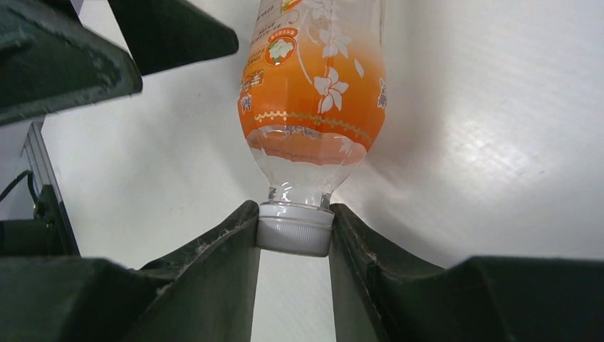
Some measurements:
the white cap length estimate: 1 inch
the white cap distance from viewpoint: 5 inches
